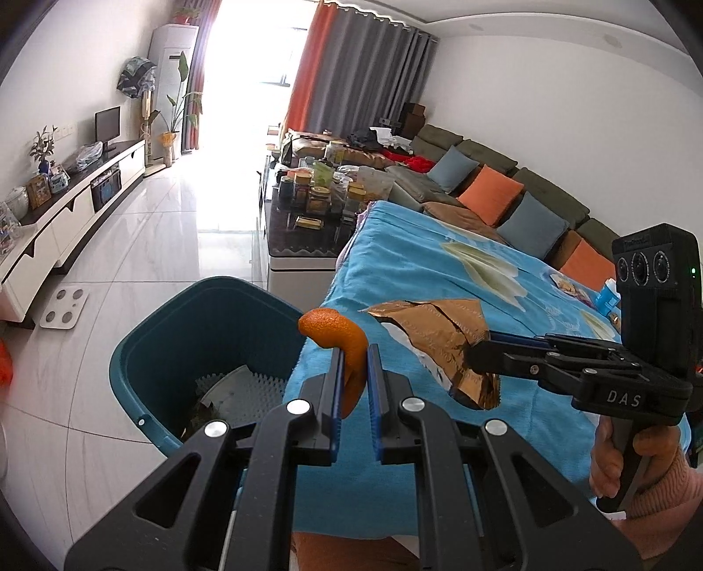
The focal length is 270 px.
Operator: What is the depth value of the curled orange peel at (340,336)? Round it.
Robot: 13 centimetres
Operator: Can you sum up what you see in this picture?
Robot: A black gripper reaches out in a living room with a curved orange piece at its tips, while a second hand-held gripper holds a crinkled coppery wrapper over a blue floral cloth.
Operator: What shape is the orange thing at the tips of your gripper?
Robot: It is curved over at the top, like a hook.
Operator: The wrapper at (439,333) — depth? Round it.
Robot: 15 centimetres
Operator: Quick one: the teal bin at (175,333) or the spot at (252,460), which is farther out from the camera?
Robot: the teal bin at (175,333)
Operator: Is it more than 200 centimetres from the camera to the cluttered coffee table at (317,206)? Write 1 for yes and 0 for no.
Robot: 0
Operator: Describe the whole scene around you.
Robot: I'm in a bright living room with shiny pale floor tiles, a long low cabinet along the left wall and a sofa with orange and blue-grey cushions along the right. In front of me are a blue floral cloth and a teal bin, with a coffee table covered in jars just beyond. Someone on the right is holding another black gripper marked DAS.
